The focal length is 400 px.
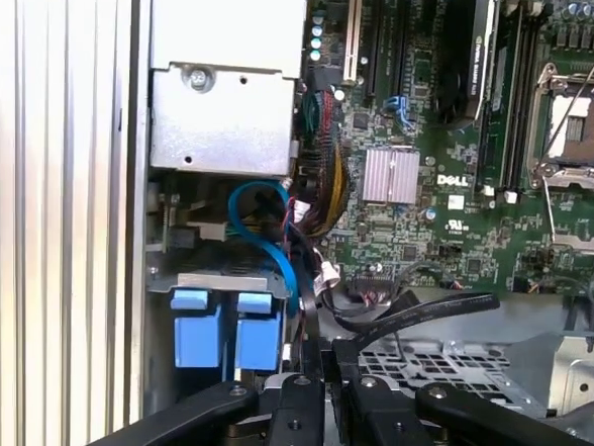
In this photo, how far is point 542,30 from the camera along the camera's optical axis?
1.061 ft

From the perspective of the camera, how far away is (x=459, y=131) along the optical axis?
330 millimetres

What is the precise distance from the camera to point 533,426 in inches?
3.60

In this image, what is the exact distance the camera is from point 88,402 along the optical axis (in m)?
0.36

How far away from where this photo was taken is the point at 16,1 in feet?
1.06

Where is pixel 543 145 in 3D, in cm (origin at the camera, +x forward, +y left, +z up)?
(33.4, -20.6, 6.5)

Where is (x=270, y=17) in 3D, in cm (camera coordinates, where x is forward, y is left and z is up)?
(17.5, 1.2, 8.9)

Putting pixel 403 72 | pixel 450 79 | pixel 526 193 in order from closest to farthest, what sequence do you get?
pixel 450 79
pixel 403 72
pixel 526 193

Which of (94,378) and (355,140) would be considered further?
(94,378)

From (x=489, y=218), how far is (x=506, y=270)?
0.05 metres

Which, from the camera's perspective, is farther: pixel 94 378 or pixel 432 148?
pixel 94 378

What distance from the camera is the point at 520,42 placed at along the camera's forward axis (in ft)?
1.04

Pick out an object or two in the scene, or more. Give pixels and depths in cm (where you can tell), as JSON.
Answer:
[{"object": "green motherboard", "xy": [446, 218], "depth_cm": 33.8}, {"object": "thin blue disk wire", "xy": [272, 251]}]

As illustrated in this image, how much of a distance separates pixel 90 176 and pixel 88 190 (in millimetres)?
12

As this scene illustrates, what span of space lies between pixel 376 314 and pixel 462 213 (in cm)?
11.1

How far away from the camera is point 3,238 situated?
338mm

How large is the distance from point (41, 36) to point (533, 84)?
1.328 feet

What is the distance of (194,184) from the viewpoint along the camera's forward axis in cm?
22.5
